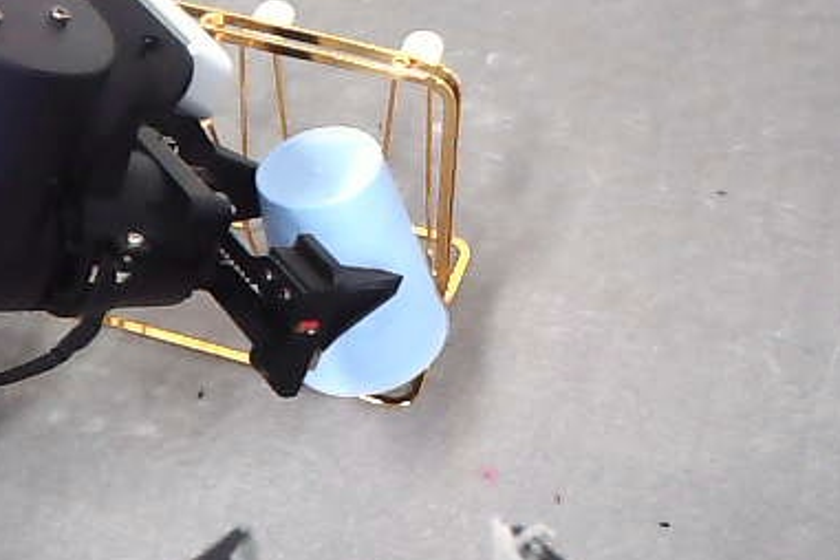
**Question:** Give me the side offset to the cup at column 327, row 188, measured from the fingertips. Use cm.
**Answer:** For the cup at column 327, row 188: 2.3 centimetres to the left.

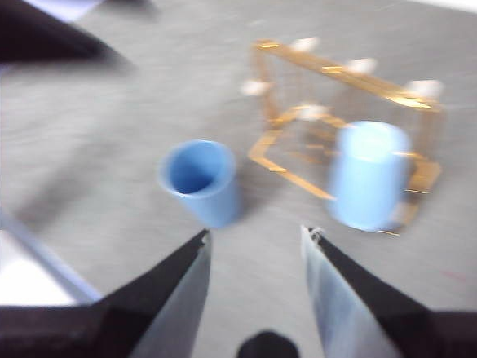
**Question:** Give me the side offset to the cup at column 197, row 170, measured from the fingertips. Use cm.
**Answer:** For the cup at column 197, row 170: 8.5 centimetres to the left.

